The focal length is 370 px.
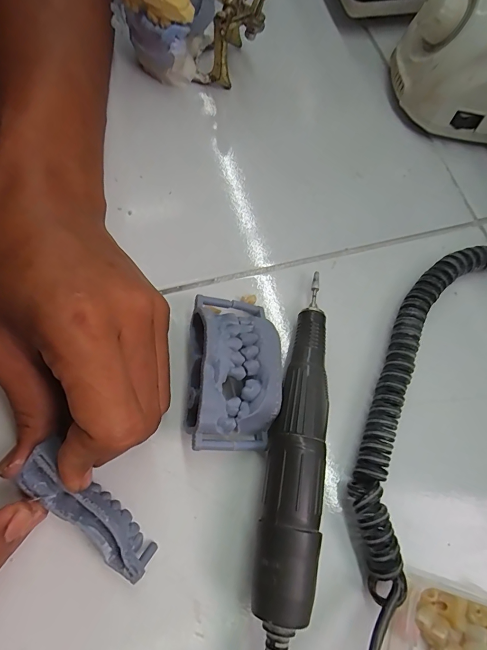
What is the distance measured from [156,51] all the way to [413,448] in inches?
13.24

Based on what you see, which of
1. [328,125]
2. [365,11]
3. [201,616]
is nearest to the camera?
[201,616]

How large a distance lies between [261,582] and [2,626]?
0.395 feet

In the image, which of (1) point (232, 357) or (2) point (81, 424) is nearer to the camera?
(2) point (81, 424)

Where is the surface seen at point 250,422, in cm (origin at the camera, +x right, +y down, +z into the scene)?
(0.3, 4.9, 18.5)

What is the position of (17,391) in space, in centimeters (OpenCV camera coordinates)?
(-10.4, 3.0, 16.8)

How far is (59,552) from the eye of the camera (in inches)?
6.98

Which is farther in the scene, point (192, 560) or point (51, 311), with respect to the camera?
point (192, 560)

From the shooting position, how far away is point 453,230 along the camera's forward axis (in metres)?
0.249

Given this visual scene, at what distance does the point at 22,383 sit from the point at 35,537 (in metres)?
0.077

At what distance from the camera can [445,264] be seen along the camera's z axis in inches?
8.74

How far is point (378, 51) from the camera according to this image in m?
0.296

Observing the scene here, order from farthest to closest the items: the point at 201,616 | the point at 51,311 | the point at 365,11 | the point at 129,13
the point at 365,11, the point at 129,13, the point at 201,616, the point at 51,311

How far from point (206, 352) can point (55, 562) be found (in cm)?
12.3

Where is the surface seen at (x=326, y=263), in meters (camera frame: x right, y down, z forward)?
(0.054, -0.040, 0.237)

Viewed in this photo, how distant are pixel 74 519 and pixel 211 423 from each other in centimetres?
7.5

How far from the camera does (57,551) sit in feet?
0.582

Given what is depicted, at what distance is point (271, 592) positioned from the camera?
0.151 m

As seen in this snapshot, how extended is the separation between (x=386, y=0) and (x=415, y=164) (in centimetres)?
12.1

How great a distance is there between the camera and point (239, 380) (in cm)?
18.6

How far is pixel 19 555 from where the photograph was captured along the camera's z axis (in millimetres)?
175

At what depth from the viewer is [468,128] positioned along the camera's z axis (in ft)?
0.838

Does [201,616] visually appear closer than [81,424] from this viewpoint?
No
